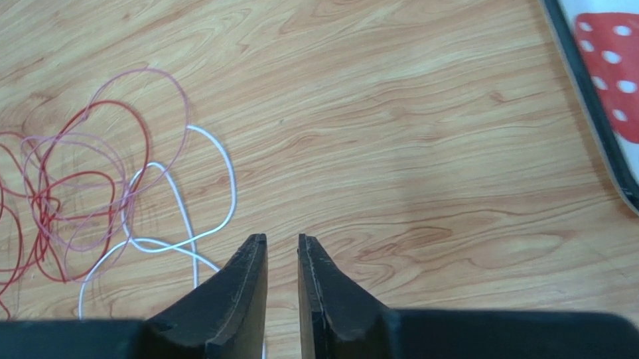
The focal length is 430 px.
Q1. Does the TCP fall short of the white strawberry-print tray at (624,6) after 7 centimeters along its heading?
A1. yes

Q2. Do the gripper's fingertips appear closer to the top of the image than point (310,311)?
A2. yes

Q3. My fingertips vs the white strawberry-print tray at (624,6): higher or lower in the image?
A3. lower

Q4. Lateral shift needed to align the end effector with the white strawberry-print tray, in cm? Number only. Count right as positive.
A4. 17.0

